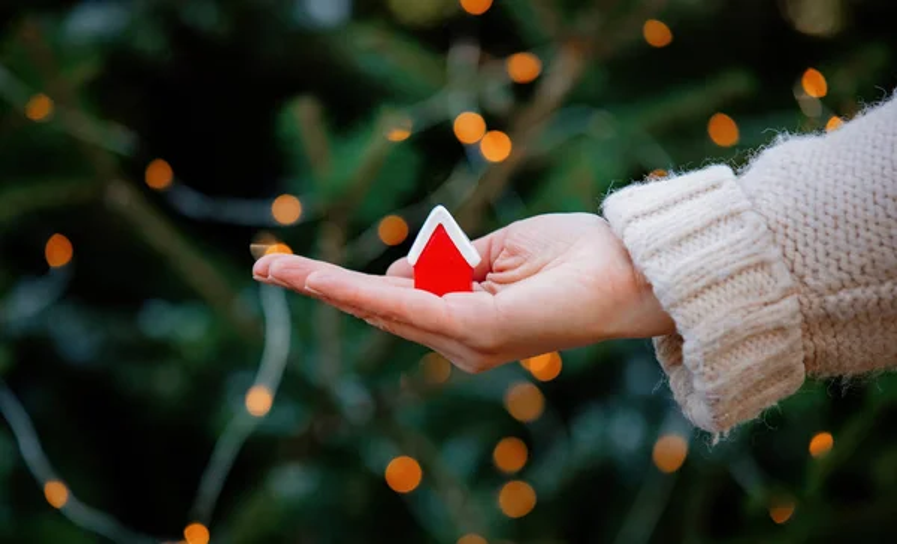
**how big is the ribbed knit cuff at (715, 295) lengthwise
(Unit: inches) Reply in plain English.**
Somewhere around 4.0 inches.

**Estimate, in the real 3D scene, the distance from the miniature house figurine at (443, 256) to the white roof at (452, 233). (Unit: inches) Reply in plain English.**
0.4 inches or so.

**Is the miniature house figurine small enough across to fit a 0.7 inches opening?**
Nope

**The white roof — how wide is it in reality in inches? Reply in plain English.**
1.1 inches or so.

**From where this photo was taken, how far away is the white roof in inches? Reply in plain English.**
The camera is 24.6 inches from the white roof.

